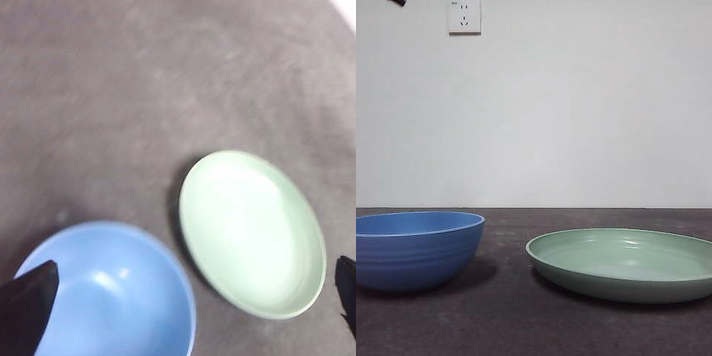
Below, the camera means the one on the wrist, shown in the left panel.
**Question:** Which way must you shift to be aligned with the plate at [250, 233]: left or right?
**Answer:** right

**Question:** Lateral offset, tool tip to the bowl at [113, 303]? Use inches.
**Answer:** 2.9 inches to the left

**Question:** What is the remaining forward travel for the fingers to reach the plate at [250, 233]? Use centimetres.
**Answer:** 28.5 centimetres

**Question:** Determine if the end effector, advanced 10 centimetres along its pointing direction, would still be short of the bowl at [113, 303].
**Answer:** yes

